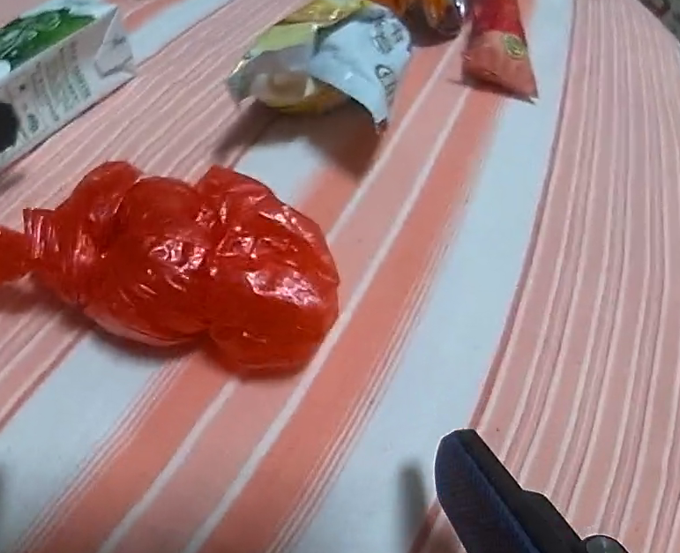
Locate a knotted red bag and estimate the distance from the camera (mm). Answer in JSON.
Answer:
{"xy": [193, 268], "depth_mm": 129}

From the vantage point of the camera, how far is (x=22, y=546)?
0.104m

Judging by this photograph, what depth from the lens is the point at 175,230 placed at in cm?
13.2

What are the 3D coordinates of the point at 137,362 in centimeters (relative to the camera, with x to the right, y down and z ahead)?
(-5.5, 2.4, 14.0)

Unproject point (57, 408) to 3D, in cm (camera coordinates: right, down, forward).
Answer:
(-7.4, 3.6, 12.8)

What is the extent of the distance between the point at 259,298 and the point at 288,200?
62 millimetres

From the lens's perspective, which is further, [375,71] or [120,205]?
[375,71]

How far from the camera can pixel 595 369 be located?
0.150 m

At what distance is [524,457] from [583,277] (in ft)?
0.224

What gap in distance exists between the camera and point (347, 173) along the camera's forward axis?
19.3 cm

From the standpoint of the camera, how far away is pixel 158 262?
0.127 metres

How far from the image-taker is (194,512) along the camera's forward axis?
11.8cm

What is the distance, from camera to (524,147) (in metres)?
0.211

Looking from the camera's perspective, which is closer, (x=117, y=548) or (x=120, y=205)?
(x=117, y=548)

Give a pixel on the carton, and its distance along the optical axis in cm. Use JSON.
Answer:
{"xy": [34, 65], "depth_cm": 17.8}

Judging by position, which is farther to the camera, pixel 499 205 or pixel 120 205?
pixel 499 205

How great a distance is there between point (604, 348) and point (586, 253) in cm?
3.8

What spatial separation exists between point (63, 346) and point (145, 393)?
0.098 feet

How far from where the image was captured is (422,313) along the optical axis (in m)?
0.159
